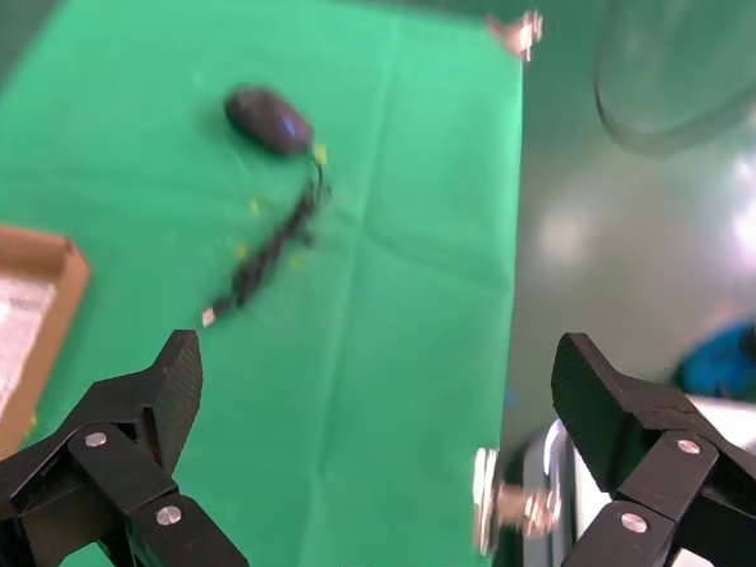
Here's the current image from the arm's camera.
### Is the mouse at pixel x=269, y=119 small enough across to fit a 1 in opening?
no

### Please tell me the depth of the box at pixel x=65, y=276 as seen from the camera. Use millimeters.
472 mm

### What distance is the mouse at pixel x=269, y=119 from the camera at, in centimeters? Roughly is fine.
58 cm

